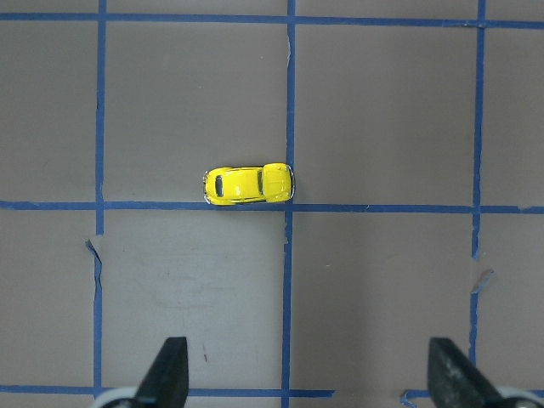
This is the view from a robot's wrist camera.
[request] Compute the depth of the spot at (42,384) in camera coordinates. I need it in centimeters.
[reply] 50.2
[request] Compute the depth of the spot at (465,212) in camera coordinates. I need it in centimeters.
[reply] 50.7
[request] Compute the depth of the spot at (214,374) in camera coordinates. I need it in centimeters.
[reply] 50.5
